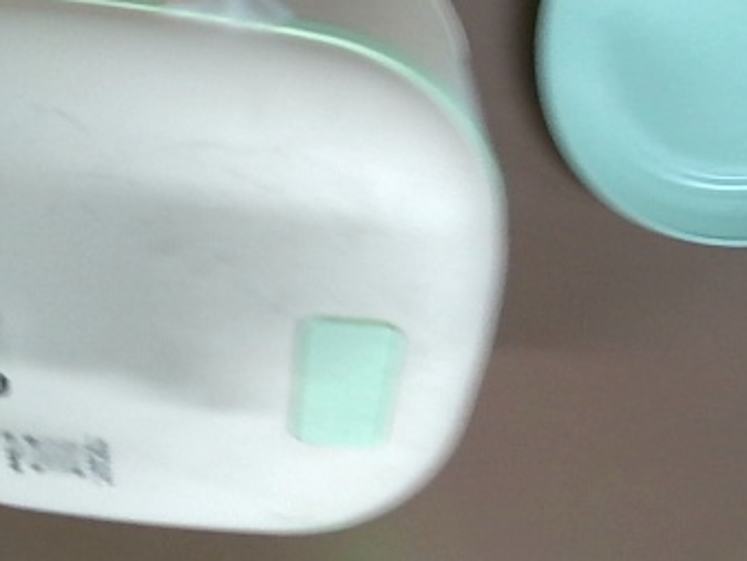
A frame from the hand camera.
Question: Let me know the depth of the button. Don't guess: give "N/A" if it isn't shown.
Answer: 22.7 cm

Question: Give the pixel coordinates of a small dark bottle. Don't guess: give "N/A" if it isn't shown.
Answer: N/A

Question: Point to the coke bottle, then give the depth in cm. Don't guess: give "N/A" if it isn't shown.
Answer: N/A

